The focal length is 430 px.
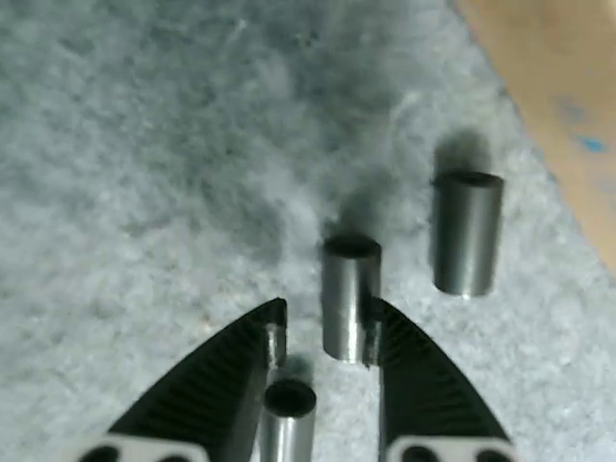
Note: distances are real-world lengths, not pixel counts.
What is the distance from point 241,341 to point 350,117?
74 mm

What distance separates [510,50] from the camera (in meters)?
0.118

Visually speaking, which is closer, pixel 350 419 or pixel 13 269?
pixel 13 269

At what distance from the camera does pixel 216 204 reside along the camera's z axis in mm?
136

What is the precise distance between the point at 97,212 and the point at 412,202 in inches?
3.91

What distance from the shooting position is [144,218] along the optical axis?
134 millimetres

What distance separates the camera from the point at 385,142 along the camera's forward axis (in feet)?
0.455

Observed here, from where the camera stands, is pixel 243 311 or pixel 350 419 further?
pixel 350 419

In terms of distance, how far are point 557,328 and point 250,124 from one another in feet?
0.461

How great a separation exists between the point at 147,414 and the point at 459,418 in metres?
0.059

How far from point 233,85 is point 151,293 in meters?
0.071

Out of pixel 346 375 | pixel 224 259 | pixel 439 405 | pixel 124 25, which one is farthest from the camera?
pixel 346 375

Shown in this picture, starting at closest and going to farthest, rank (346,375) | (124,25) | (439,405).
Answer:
1. (439,405)
2. (124,25)
3. (346,375)

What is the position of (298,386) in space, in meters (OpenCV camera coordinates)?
(-0.007, 0.055, 0.153)

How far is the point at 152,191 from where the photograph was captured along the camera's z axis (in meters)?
0.132

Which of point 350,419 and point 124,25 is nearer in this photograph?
point 124,25

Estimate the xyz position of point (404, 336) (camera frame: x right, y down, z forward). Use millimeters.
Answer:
(22, 27, 111)

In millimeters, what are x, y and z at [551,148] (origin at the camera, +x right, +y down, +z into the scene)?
(72, -26, 135)

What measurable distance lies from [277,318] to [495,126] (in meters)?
0.094

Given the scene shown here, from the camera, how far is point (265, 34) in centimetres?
12.4

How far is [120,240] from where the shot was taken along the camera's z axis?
0.135 m

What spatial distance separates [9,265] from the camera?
0.132 m

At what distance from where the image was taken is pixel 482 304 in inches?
6.41
